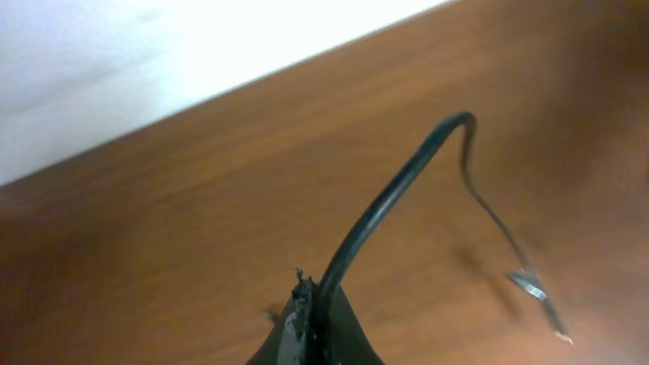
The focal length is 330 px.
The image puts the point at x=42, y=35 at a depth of 40.3 centimeters.
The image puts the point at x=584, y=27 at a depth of 46.8 centimeters.
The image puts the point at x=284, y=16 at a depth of 47.7 centimeters.
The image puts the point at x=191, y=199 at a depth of 51.1 centimeters.
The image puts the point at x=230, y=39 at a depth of 48.3 centimeters.
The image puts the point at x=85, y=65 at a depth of 45.2 centimeters.
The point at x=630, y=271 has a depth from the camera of 35.7 centimeters.
